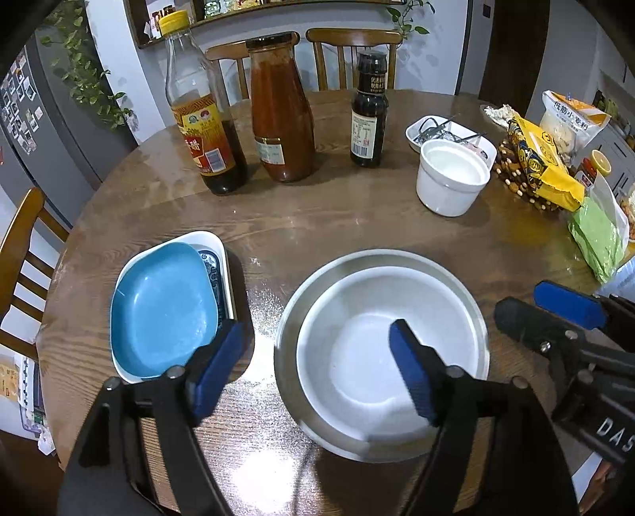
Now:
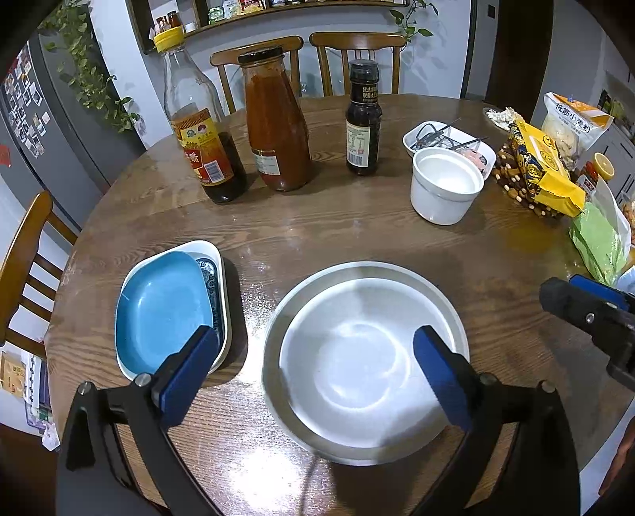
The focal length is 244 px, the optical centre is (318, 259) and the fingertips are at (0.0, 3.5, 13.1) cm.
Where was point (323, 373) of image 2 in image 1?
[338, 368]
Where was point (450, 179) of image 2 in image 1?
[457, 170]
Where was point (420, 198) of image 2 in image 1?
[426, 189]
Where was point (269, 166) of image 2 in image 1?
[273, 154]
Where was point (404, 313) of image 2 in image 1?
[422, 302]
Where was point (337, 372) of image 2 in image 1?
[352, 366]
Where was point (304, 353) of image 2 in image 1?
[321, 346]
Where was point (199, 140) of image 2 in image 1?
[201, 126]
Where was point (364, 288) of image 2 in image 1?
[381, 277]
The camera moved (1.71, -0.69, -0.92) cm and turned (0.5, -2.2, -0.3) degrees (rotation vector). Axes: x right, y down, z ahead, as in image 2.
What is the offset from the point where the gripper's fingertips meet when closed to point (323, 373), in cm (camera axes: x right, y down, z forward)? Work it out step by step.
Match in image 1: (338, 368)
Lens distortion: small
With the camera's turn undone = (338, 368) rotated by (-0.5, 2.2, 0.3) degrees = (347, 371)
Parallax in x = 347 - 323 = 24 px
Pixels from centre = 347 - 318 = 29 px
Depth = (focal length · move right - pixels from centre · move ahead) / parallax = (244 · 1.71 - 29 · (-0.92)) / 24 = (417.24 - (-26.68)) / 24 = 443.92 / 24 = 18.5 cm
Right of the camera ≈ 0.4 cm
Down from the camera ≈ 9.3 cm
Offset = (right, down, depth) - fingertips = (0.4, 9.3, 18.5) - (0.0, 3.5, 13.1) = (0.4, 5.8, 5.4) cm
Is that point where the fingertips would close? no
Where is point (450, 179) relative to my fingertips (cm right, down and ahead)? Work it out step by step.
Match in image 1: (457, 170)
Lens distortion: too large to triangulate
Depth by eye ≈ 25.4 cm
Right of the camera ≈ 16.0 cm
Down from the camera ≈ -9.8 cm
Offset = (right, down, depth) - fingertips = (16.0, -9.8, 25.4) - (0.0, 3.5, 13.1) = (16.0, -13.3, 12.3) cm
Is that point where the fingertips would close? no
